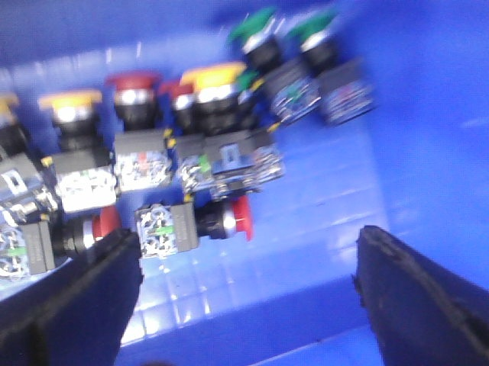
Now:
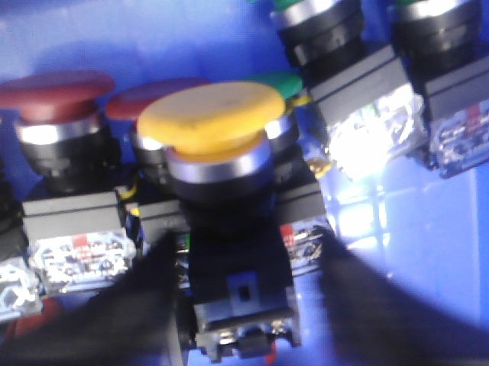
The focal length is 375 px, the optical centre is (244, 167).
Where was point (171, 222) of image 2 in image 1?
[192, 145]
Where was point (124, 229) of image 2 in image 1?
[166, 150]
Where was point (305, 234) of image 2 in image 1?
[266, 154]
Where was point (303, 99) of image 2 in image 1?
[260, 81]
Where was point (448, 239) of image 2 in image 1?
[362, 182]
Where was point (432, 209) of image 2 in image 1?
[349, 162]
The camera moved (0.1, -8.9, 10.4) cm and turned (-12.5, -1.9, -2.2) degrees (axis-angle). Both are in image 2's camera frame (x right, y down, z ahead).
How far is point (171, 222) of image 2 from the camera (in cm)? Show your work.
Match in image 1: (192, 145)
Lens distortion: small
With the camera's turn undone = (192, 145) rotated by (12.5, 1.9, 2.2) degrees = (205, 59)
Shift in y = 59 - 222 = -163 px
Pixels from centre = 59 - 167 = -108 px
Depth = (focal length × move down - pixels from centre × move ahead) / shift = (375 × (-8.9) - (-108) × 10.4) / (-163) = (-3337.5 - (-1123.2)) / (-163) = -2214.3 / (-163) = 13.6 cm
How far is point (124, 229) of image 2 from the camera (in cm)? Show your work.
Match in image 1: (166, 150)
Lens distortion: small
With the camera's turn undone = (166, 150) rotated by (12.5, 1.9, 2.2) degrees = (179, 63)
Shift in y = 63 - 229 = -166 px
Pixels from centre = 63 - 167 = -104 px
Depth = (focal length × move down - pixels from centre × move ahead) / shift = (375 × (-8.9) - (-104) × 10.4) / (-166) = (-3337.5 - (-1081.6)) / (-166) = -2255.9 / (-166) = 13.6 cm
